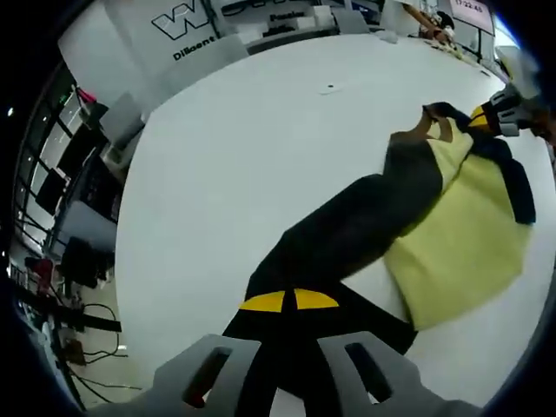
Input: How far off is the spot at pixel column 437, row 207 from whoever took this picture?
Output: 12.2 cm.
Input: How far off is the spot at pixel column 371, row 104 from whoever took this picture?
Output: 23.1 cm.
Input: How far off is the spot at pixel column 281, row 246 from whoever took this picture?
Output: 14.2 cm.
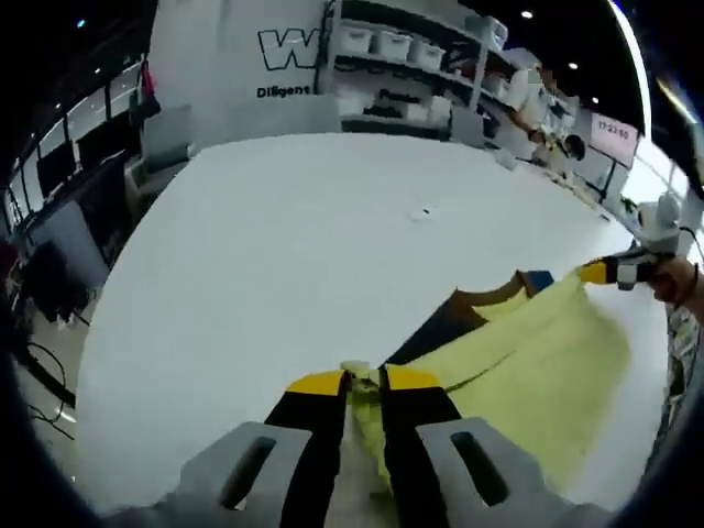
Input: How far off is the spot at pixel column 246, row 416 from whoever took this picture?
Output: 12.0 cm.
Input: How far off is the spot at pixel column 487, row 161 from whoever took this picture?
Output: 76.3 cm.
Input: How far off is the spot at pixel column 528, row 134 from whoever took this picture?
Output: 101.1 cm.
